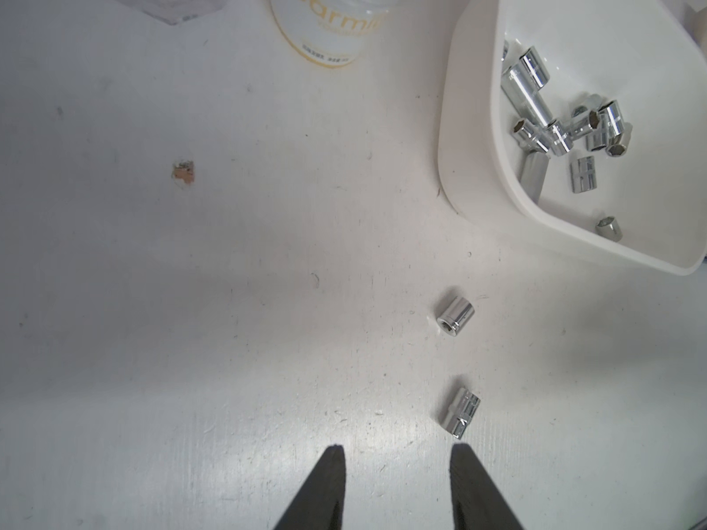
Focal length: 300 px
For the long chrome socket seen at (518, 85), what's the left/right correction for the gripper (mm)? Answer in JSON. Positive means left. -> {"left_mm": -110}
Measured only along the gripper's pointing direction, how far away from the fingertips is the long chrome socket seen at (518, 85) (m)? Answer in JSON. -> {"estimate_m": 0.208}
